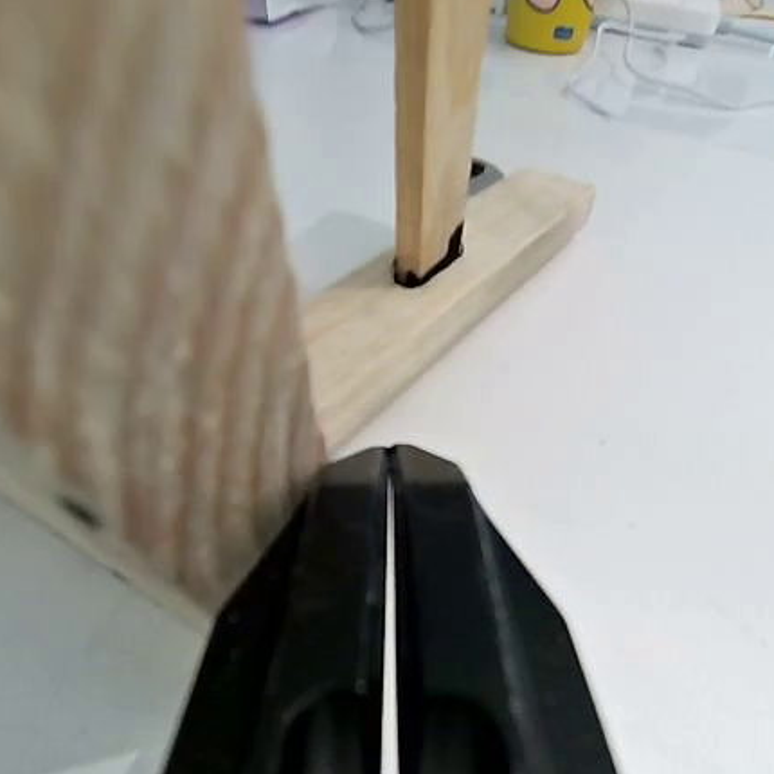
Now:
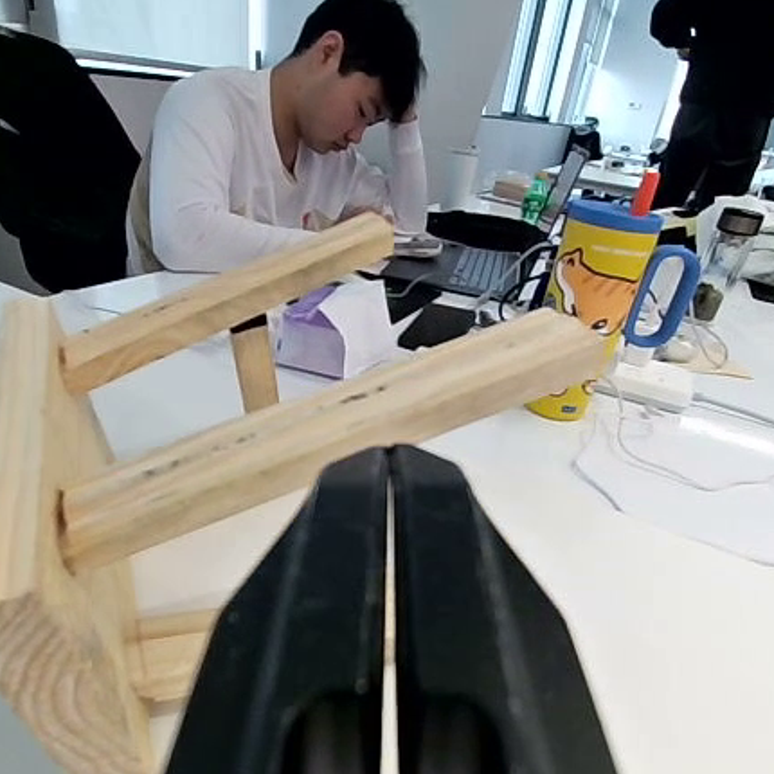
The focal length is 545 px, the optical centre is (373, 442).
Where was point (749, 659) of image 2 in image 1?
[772, 241]
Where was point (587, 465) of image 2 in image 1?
[584, 87]
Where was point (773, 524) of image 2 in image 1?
out of view
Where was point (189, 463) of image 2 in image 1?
out of view
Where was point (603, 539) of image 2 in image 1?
[600, 150]
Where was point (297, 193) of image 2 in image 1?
out of view
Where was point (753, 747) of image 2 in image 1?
[771, 310]
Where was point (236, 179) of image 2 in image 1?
out of view
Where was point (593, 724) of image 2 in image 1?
on the gripper
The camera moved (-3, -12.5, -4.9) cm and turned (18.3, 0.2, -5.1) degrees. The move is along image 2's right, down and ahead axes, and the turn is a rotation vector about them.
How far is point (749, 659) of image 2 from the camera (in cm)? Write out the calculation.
Same point in image 1: (772, 241)
Lens distortion: small
Without the rotation = (772, 241) rotated by (-18.3, -0.2, 5.1) degrees = (756, 457)
Parallax in y = 457 - 659 = -202 px
Pixels from centre = 457 - 442 = 15 px
Depth = (focal length * move down - pixels from centre * move ahead) / parallax = (545 * (-12.5) - 15 * (-4.9)) / (-202) = (-6812.5 - (-73.5)) / (-202) = -6739 / (-202) = 33.4 cm
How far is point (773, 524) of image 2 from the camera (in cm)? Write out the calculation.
Same point in image 1: out of view, so can't triangulate
Depth: about 45.9 cm
